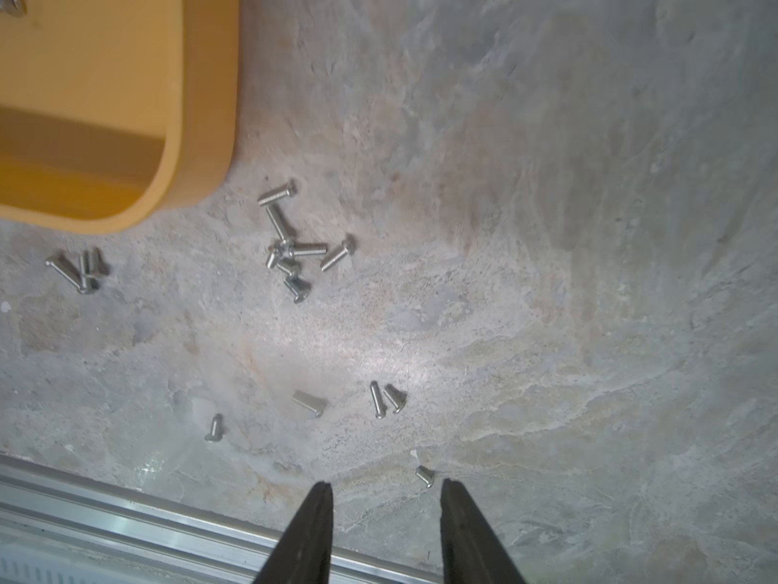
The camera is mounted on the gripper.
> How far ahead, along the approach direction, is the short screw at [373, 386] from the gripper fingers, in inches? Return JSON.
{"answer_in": 4.5}
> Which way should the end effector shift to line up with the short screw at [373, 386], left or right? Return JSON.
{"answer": "left"}
